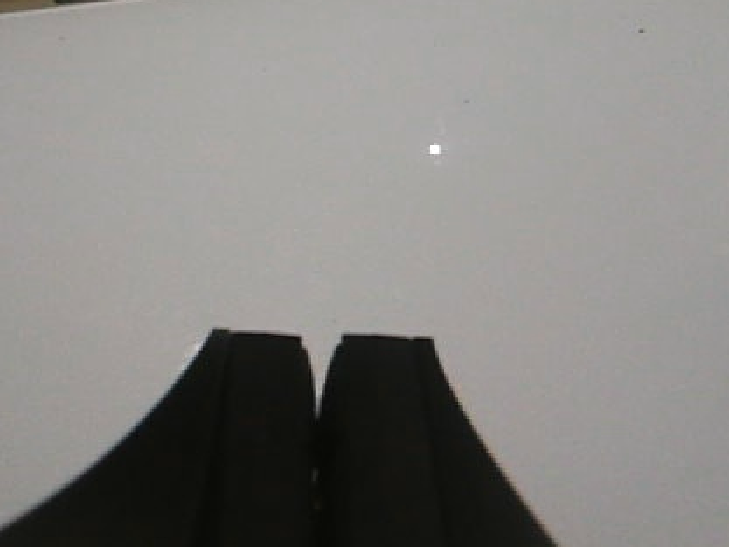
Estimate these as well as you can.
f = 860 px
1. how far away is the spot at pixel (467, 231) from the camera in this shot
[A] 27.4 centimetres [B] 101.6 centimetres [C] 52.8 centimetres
C
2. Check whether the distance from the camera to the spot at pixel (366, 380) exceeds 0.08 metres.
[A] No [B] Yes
B
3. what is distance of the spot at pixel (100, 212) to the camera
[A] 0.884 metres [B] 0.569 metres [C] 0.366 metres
B
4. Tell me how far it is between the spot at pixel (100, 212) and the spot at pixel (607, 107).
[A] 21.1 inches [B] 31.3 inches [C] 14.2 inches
C
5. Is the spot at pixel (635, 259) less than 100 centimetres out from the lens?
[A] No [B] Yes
B
